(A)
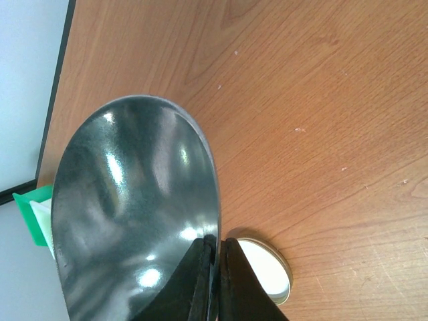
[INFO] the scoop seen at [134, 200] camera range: 14.5 cm
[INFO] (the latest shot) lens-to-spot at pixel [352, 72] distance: 17.6 cm
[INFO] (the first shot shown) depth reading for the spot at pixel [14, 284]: 66.9 cm
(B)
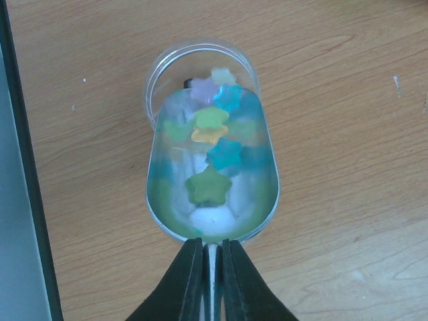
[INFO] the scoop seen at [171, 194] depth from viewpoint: 12.1 cm
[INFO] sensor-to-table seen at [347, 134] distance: 22.2 cm
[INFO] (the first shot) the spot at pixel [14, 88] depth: 44.2 cm
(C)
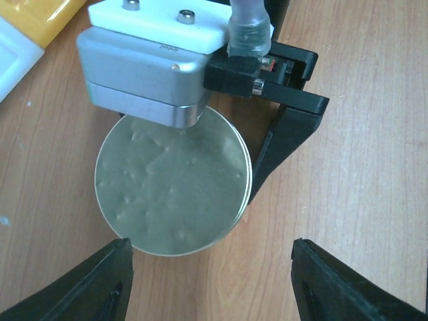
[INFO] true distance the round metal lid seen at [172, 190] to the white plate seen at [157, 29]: 7.7 cm
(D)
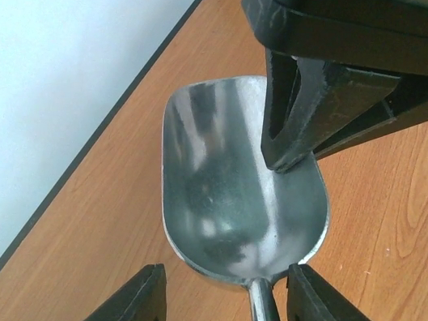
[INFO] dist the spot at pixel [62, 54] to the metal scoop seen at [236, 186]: 36.0 cm
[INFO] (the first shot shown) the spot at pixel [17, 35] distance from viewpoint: 36.5 cm
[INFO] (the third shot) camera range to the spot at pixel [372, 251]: 18.0 cm
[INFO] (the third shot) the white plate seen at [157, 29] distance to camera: 8.0 cm
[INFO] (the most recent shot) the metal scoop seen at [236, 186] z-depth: 14.8 cm
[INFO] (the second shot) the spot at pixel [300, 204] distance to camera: 21.9 cm
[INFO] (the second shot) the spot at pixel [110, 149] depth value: 24.7 cm
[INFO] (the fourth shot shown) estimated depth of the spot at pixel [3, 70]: 36.1 cm
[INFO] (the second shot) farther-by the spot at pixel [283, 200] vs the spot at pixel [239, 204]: 10.5 cm
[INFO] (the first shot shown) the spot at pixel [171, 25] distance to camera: 25.5 cm
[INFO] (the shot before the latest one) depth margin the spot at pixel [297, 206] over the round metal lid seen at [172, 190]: 5.7 cm
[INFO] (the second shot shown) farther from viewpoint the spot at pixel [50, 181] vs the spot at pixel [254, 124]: the spot at pixel [50, 181]
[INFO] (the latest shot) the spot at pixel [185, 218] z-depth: 13.4 cm
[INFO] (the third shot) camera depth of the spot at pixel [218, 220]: 12.8 cm
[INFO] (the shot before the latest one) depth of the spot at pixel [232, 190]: 12.9 cm
